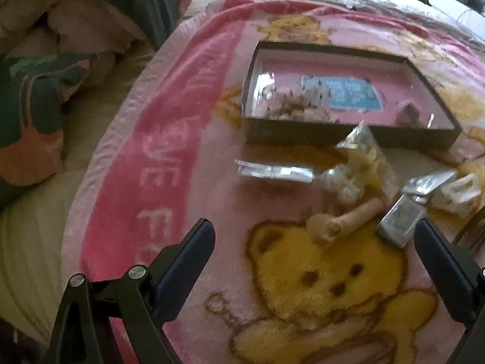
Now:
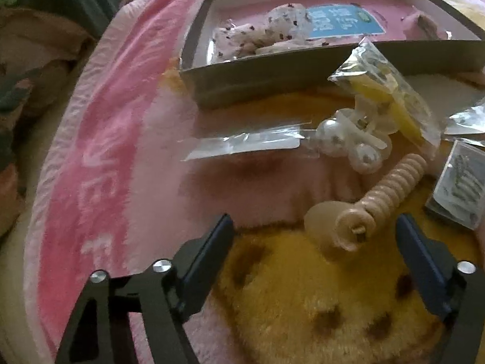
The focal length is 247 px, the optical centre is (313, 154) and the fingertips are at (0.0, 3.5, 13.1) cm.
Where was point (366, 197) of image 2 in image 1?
[343, 215]
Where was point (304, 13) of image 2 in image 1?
[328, 90]
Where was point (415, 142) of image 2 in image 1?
[379, 192]
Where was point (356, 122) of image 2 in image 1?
[345, 174]
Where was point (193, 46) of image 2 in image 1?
[246, 92]
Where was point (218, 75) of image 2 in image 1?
[265, 125]
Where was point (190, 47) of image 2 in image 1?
[245, 93]
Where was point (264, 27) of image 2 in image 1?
[299, 94]
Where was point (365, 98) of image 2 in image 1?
[353, 161]
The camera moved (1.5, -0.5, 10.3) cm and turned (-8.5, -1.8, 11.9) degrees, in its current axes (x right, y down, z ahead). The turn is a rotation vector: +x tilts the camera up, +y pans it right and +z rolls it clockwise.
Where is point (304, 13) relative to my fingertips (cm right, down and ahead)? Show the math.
In image 1: (328, 90)
Lens distortion: too large to triangulate
Depth by eye ≈ 19.4 cm
Right of the camera ≈ -0.7 cm
Down from the camera ≈ -12.6 cm
From the fingertips = (right, down, depth) - fingertips = (-0.7, -12.6, 19.4) - (0.0, 3.5, 13.1) = (-0.7, -16.1, 6.3) cm
Between the fingers? no
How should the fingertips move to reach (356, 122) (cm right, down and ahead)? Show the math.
In image 1: (345, 174)
Lens distortion: small
Without the rotation = (345, 174) rotated by (8.5, 1.8, -11.9) degrees = (353, 130)
Parallax in y = 130 - 122 = 8 px, too small to triangulate
Depth by eye ≈ 14.0 cm
Right of the camera = (x - centre x) · depth / focal length = (356 - 313) · 14.0 / 247 = 2.4 cm
Down from the camera = (y - centre y) · depth / focal length = (122 - 154) · 14.0 / 247 = -1.8 cm
From the fingertips = (right, down, depth) - fingertips = (2.4, -1.8, 14.0) - (0.0, 3.5, 13.1) = (2.4, -5.3, 0.9) cm
Between the fingers? no
